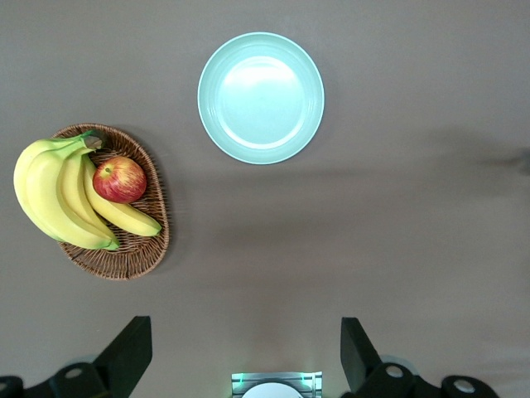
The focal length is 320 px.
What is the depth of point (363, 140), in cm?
54.0
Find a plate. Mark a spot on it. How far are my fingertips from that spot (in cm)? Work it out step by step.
Where the fingertips would meet: at (247, 324), depth ≈ 16.4 cm
Plate: at (260, 93), depth ≈ 51.7 cm
Ahead = object depth - fingertip depth = 51.7 - 16.4 = 35.3 cm
Right of the fingertips ≈ -0.1 cm
Down from the fingertips ≈ -23.8 cm
Total distance = √(ahead² + right² + down²) = √(35.3² + (-0.1)² + (-23.8)²) = 42.6 cm
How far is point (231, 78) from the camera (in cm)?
50.9
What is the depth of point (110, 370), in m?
0.11
